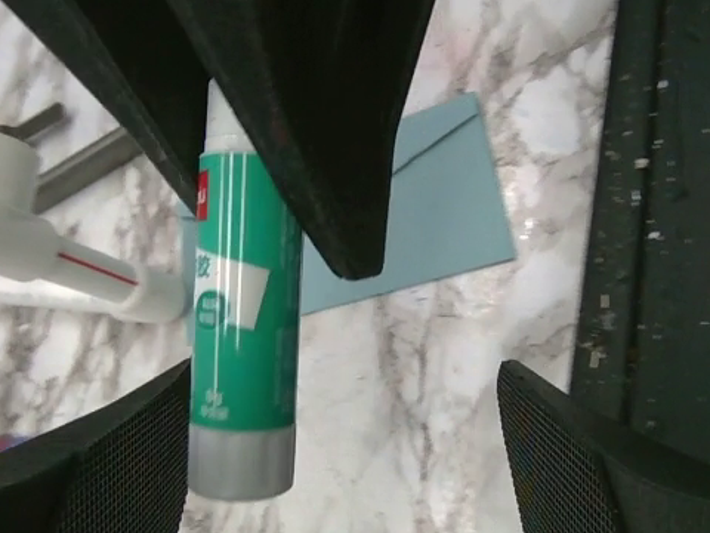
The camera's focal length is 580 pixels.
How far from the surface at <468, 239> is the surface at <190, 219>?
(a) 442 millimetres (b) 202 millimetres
(b)
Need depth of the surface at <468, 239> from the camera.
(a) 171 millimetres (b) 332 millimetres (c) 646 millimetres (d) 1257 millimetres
(b)
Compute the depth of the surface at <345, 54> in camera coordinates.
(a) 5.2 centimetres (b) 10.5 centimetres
(b)
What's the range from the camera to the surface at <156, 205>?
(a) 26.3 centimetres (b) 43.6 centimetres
(b)
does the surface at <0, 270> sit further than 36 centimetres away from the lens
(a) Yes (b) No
(b)
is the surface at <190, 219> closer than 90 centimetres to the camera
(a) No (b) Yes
(b)
